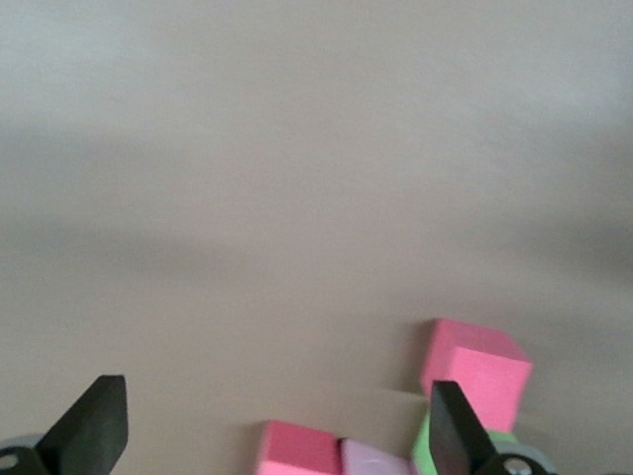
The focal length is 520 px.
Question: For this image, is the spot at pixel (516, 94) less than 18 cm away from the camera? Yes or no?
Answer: No

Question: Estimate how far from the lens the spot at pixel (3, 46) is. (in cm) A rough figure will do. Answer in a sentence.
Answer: The distance from the camera to the spot at pixel (3, 46) is 40 cm.

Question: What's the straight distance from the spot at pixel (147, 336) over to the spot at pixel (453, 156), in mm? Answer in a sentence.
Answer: The estimated distance from the spot at pixel (453, 156) to the spot at pixel (147, 336) is 302 mm.

